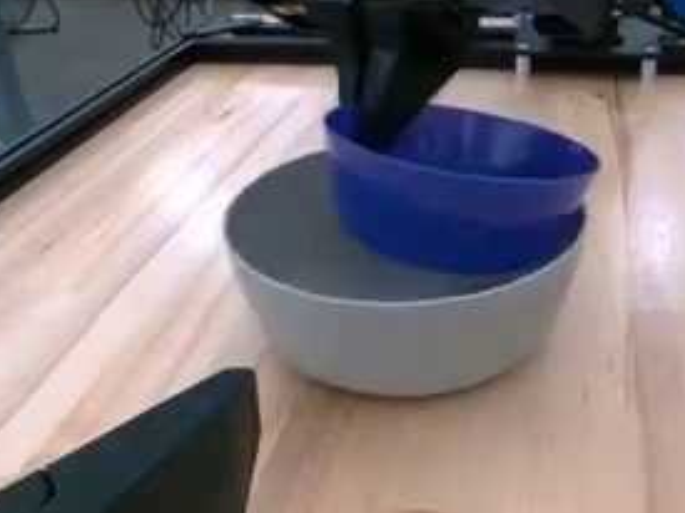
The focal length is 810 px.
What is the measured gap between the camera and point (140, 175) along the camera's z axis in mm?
557

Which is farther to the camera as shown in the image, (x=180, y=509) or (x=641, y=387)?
(x=641, y=387)

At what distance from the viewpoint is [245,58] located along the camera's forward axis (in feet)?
2.54

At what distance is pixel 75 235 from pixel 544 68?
42.9 centimetres

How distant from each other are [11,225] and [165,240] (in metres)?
0.10

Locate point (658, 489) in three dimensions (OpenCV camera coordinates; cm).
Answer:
(11.5, 8.5, 28.2)

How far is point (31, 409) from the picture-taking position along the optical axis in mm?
349

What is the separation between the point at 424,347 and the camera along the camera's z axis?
30.7cm

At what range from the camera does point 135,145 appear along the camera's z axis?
603mm

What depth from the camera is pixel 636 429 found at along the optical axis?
12.18 inches

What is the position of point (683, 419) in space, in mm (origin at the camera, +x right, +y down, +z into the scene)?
(138, 66, 311)

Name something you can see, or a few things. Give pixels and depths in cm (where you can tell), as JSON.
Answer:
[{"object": "larger grey bowl", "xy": [399, 324], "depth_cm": 29.6}, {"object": "dark blue bowl", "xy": [467, 188]}]

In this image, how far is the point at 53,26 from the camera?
3650 mm

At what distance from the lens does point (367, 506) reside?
28.7 centimetres

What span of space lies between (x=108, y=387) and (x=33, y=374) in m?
0.04

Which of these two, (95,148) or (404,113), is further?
(95,148)

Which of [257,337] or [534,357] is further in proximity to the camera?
[257,337]

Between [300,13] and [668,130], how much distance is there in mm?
311
